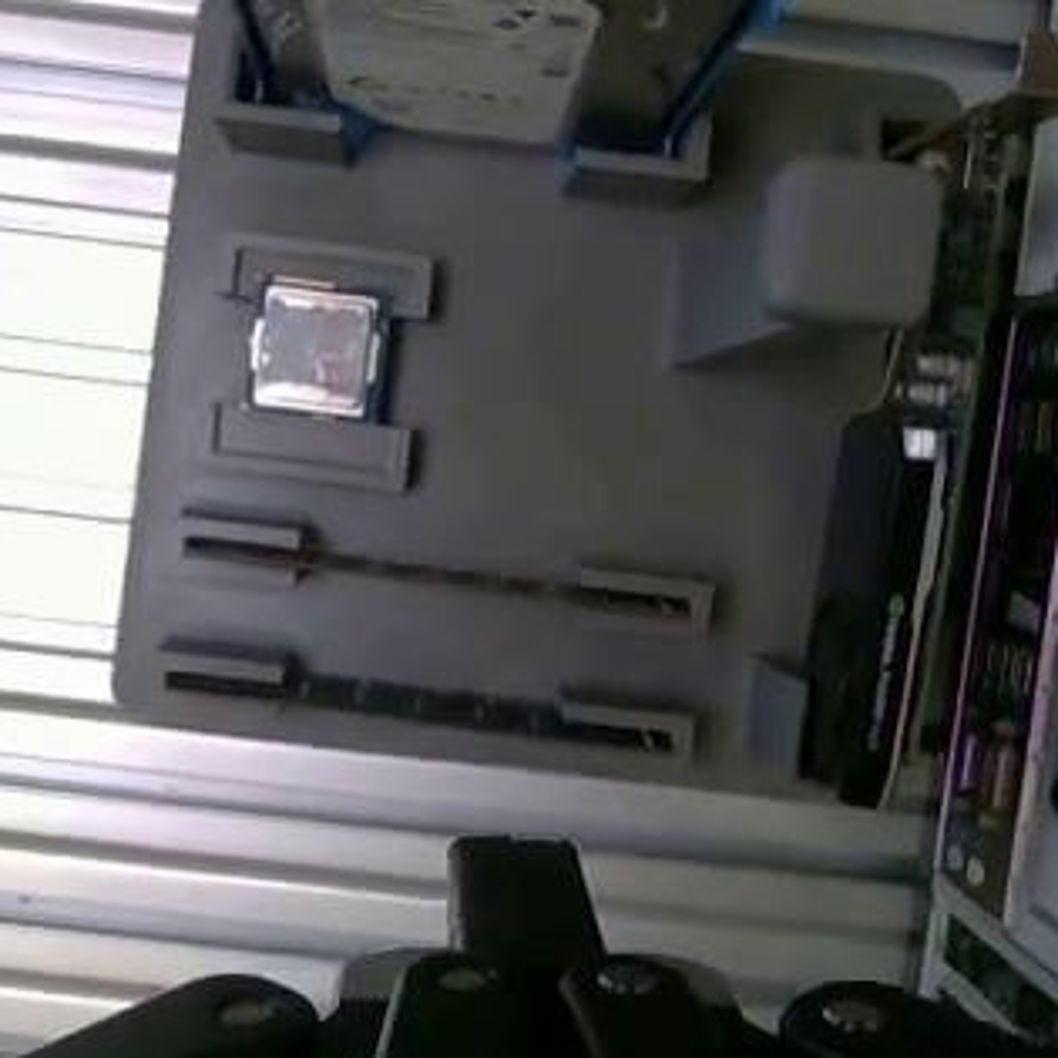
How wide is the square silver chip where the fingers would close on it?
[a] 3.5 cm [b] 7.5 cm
a
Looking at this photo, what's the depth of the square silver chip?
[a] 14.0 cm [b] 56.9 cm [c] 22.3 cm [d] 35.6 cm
d
